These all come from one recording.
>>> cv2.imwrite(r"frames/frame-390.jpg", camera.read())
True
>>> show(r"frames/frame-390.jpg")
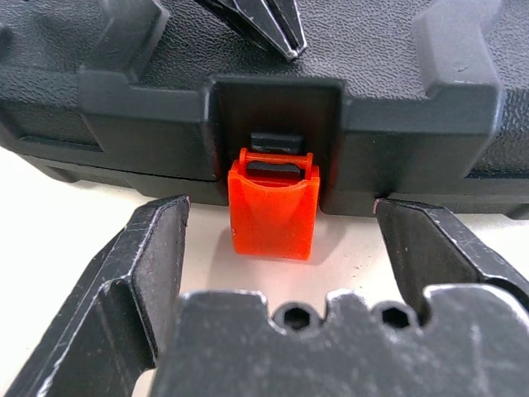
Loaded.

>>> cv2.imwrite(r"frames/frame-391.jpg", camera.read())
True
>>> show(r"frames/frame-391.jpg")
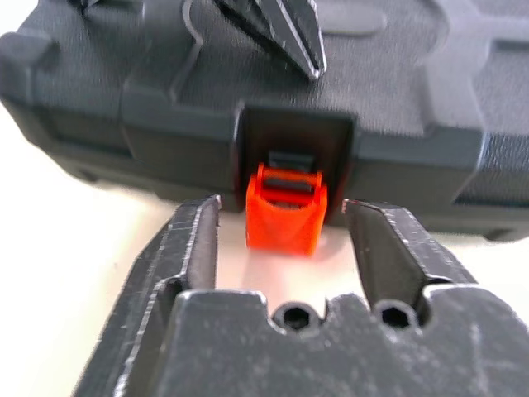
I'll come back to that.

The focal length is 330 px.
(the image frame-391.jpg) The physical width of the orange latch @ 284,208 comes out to 0.028 m.
